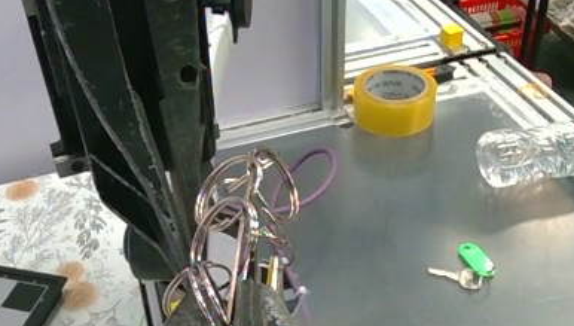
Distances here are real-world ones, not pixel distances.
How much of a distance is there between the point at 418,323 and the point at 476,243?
0.431ft

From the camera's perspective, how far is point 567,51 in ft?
8.284

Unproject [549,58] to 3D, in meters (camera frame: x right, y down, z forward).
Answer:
(0.983, -0.386, 2.513)

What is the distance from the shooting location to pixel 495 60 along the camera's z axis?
99.3cm

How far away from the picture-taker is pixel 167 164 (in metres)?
0.253

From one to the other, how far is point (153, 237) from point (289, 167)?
0.545m

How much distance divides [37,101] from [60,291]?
0.268m

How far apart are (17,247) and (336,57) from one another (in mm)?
467

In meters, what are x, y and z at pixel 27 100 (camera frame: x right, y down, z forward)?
(-0.322, -0.077, 0.779)

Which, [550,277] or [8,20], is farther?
[8,20]

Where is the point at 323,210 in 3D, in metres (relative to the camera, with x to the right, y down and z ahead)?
(0.040, 0.056, 0.741)

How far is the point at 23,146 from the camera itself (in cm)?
80.9

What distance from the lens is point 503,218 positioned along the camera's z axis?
2.355 feet

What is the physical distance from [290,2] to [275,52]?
68 millimetres

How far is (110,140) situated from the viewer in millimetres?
274

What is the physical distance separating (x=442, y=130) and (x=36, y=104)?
0.519 meters

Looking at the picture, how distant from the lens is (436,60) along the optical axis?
1.003 meters

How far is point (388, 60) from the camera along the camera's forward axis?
39.66 inches

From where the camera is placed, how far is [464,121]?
0.868 metres
